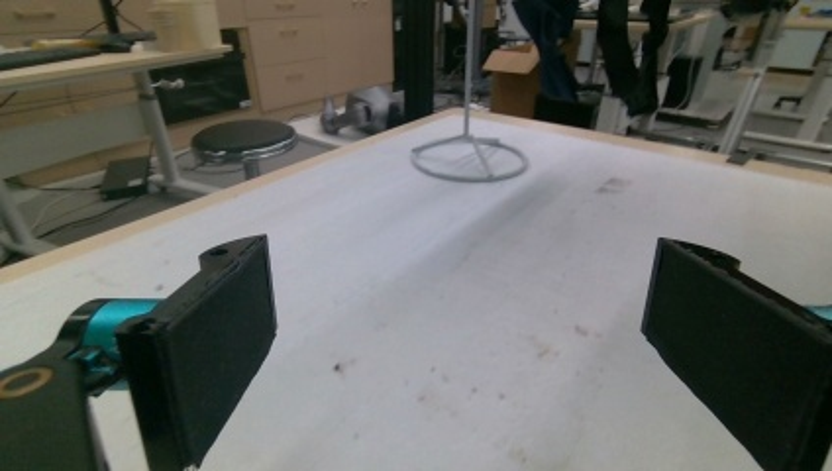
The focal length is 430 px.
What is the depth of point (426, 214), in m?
0.391
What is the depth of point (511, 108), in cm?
227.1
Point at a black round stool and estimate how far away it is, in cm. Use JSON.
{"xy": [246, 142], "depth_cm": 127.4}
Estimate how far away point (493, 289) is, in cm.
29.5
